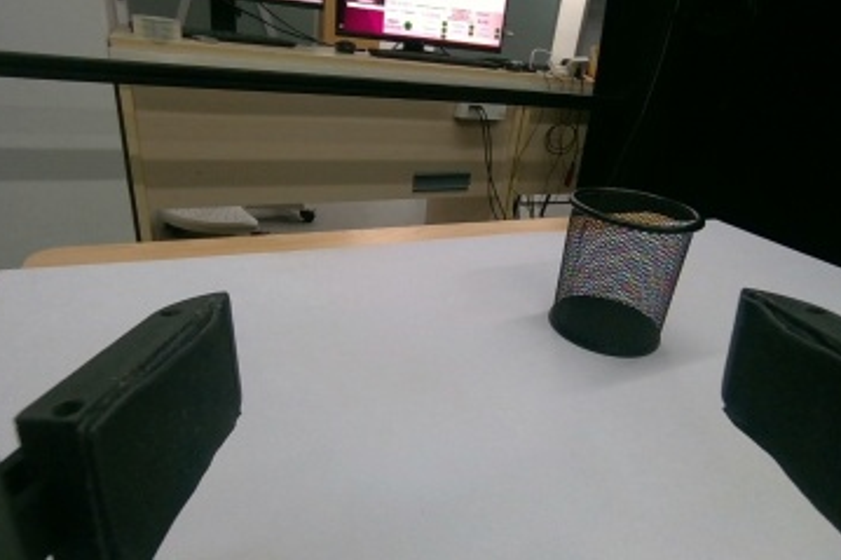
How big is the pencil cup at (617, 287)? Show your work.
Actual size ≈ 12.4 cm
Edge pixels: (601, 352), (641, 193)
Size in the image = √((641 − 601)² + (352 − 193)²) = 164 px
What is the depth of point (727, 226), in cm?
68.5
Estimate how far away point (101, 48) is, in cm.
111.1
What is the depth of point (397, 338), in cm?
34.7
